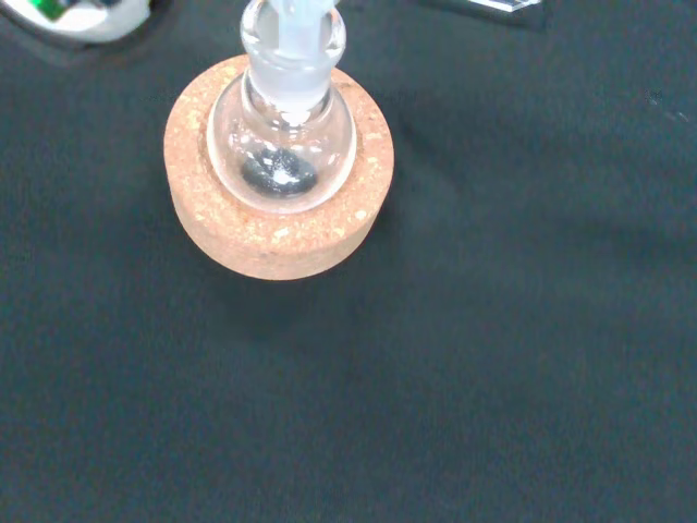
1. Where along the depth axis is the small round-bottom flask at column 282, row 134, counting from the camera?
About 20.6 cm from the camera.
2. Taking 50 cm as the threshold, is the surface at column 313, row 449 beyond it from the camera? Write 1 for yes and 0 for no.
0
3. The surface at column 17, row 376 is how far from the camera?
21.5 cm or so.
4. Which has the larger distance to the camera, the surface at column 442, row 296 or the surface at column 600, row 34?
That would be the surface at column 600, row 34.
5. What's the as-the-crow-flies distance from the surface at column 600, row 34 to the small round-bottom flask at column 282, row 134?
Straight line: 18.1 cm.
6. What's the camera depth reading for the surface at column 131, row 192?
24.3 cm or so.
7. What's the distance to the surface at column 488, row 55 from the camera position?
I'd estimate 29.3 cm.
